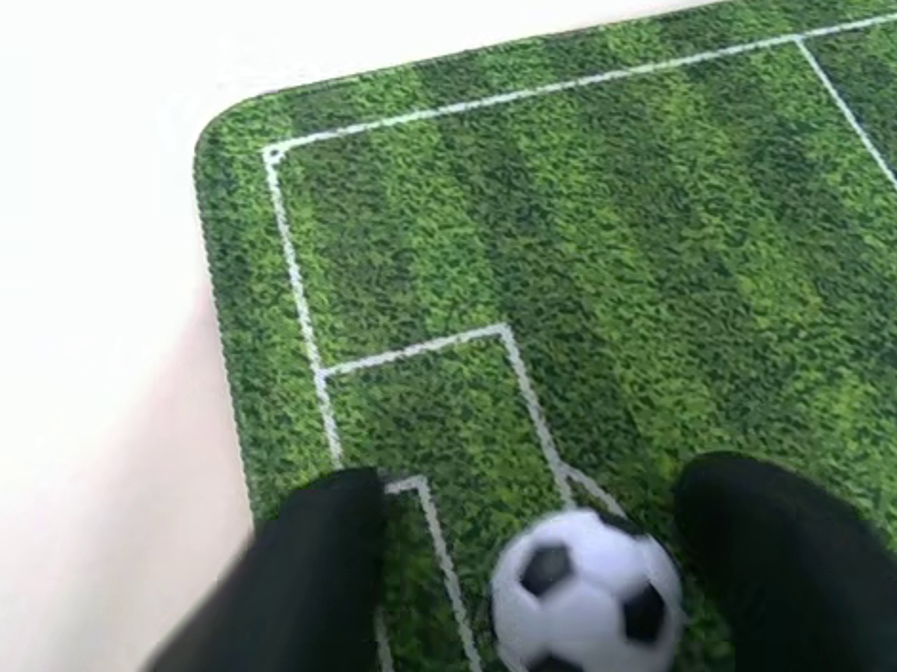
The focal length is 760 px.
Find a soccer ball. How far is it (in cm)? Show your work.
Position in the image: (587, 594)
Edges: (492, 611), (682, 611)
Size in pixels = 682 - 492 = 190 px
Actual size ≈ 2.4 cm
Depth = focal length · actual size / size in pixels = 760 · 2.4 / 190 = 9.6 cm
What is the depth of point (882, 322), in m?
0.118
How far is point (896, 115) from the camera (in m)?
0.137
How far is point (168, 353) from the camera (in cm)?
12.2
